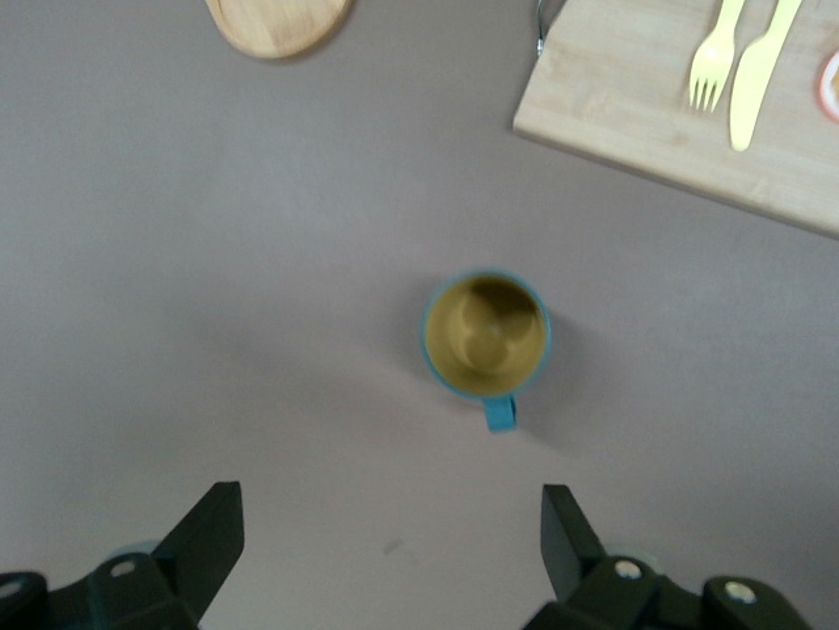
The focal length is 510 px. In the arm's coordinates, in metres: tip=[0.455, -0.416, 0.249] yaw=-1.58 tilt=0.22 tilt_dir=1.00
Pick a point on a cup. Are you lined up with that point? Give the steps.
Cup: at (485, 335)
Going straight down, the gripper lands at: (471, 404)
Error right in the picture: about 0.013 m
Error up in the picture: about 0.057 m
Picture right, in the arm's axes = (cos(yaw), sin(yaw)) = (cos(-1.58), sin(-1.58)) = (-0.009, -1.000)
Picture up, in the arm's axes = (-sin(yaw), cos(yaw)) = (1.000, -0.009)
Move = error right * picture right + error up * picture up = 0.013 * (-0.009, -1.000) + 0.057 * (1.000, -0.009) = (0.057, -0.014) m
New position = tip + move = (0.455, -0.416) + (0.057, -0.014) = (0.512, -0.430) m
Length of the move = sqrt(0.057^2 + (-0.014)^2) = 0.059 m
Lined up (within 0.02 m)? 0.059 >= 0.02, so no
